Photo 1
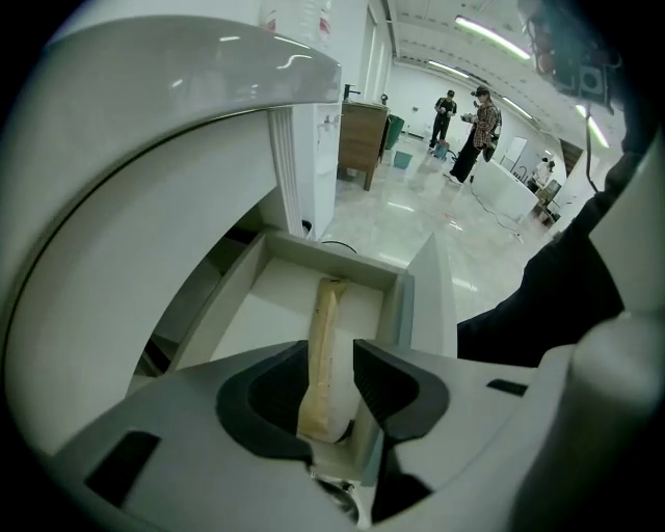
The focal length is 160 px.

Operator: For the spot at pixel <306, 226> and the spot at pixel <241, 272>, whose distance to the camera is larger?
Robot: The spot at pixel <306, 226>
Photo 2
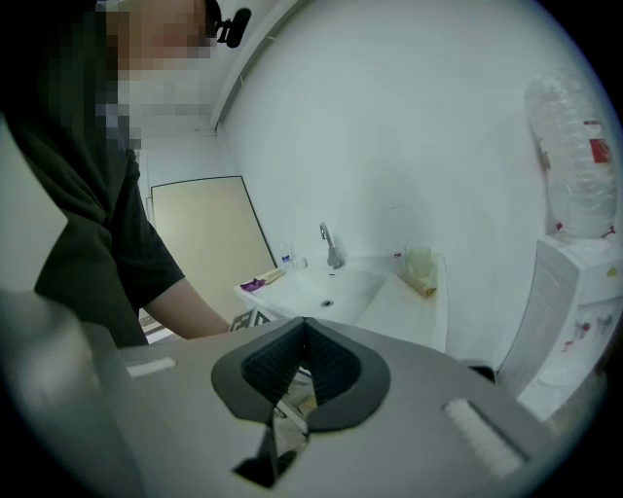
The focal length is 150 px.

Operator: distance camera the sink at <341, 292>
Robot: Approximately 74.1 centimetres
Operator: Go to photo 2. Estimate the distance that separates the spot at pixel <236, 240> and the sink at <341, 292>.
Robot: Approximately 103.0 centimetres
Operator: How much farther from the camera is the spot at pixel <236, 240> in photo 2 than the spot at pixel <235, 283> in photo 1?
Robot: 106.1 centimetres
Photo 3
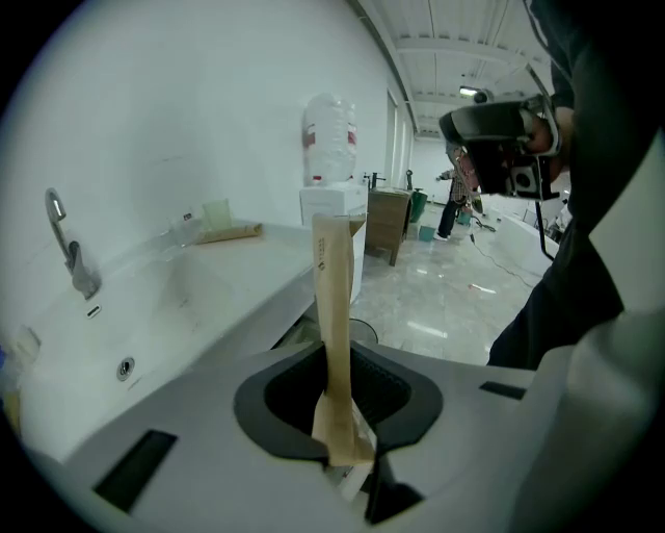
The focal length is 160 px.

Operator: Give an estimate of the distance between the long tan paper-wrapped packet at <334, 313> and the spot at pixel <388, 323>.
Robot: Approximately 110.2 centimetres
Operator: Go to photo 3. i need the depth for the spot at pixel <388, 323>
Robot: Approximately 105.0 centimetres
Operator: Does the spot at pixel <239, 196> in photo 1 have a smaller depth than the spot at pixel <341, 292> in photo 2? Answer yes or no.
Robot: Yes
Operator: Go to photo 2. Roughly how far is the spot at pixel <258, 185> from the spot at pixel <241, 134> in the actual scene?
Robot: Approximately 64.2 centimetres
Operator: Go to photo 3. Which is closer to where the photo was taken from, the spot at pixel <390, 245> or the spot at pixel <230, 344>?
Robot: The spot at pixel <230, 344>
